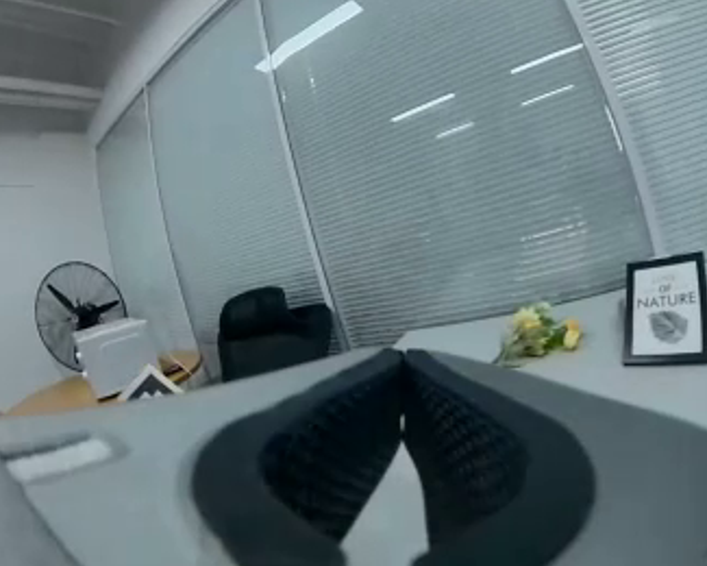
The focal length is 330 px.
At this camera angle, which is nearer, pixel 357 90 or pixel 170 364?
pixel 357 90

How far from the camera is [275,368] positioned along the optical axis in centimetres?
129.0

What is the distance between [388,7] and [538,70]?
57.5 centimetres

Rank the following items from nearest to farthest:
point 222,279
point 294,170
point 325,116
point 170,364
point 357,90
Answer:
point 357,90 → point 325,116 → point 294,170 → point 170,364 → point 222,279

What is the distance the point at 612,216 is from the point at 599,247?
0.095m

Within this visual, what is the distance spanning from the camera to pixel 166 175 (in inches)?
69.91

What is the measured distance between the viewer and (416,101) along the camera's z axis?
36.03 inches

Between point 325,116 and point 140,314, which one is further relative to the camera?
point 140,314

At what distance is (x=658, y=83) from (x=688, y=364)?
0.729 metres

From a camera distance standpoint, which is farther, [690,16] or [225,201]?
[225,201]

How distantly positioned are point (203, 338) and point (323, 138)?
4.610 ft

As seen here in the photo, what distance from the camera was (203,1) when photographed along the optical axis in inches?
51.98

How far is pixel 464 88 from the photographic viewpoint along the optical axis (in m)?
0.823

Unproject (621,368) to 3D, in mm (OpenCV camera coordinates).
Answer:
(462, 184, 488)

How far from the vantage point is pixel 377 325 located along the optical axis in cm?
124.4

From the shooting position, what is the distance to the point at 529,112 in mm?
750

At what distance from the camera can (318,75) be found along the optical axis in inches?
42.31

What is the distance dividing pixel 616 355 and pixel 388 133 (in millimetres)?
896

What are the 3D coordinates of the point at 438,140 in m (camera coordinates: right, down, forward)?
(0.259, -0.434, 0.919)

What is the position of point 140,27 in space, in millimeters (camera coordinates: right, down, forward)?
(-1638, -1679, 1718)

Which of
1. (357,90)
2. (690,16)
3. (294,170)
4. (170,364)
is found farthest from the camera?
(170,364)

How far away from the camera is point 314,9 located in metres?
1.001

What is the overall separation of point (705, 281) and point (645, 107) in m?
0.530
